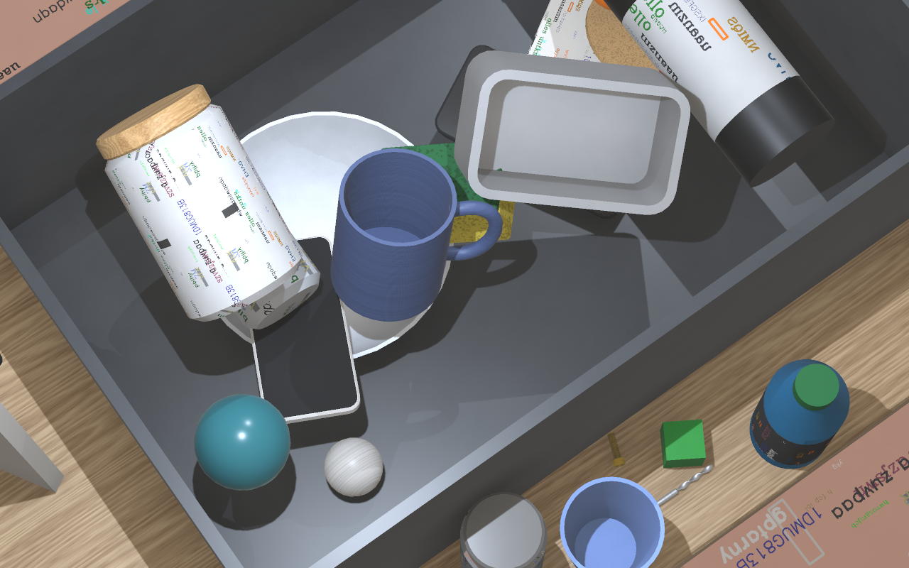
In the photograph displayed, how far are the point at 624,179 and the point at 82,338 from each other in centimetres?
40.8

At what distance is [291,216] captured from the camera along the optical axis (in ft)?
5.713

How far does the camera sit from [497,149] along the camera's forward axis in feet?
5.314

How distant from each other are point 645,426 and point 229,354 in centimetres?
31.6

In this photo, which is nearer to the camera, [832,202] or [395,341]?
[832,202]

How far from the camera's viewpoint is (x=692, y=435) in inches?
65.80

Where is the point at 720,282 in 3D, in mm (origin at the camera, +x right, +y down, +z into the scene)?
(174, -1, 1504)

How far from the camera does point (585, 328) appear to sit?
1.721m

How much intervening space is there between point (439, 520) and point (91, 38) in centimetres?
40.3

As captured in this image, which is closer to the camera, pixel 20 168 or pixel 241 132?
pixel 20 168

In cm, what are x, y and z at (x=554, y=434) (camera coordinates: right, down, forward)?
(6.8, 10.2, 155.5)

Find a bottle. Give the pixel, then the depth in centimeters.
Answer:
[799, 413], 158.1 centimeters

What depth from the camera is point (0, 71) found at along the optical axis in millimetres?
2777

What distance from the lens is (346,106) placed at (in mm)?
1771

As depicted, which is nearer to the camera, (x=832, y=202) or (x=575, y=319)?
(x=832, y=202)

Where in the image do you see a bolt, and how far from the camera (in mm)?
(616, 451), 1690 mm

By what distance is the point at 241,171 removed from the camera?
4.959ft

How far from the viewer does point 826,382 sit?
1564mm

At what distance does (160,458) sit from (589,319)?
15.42 inches
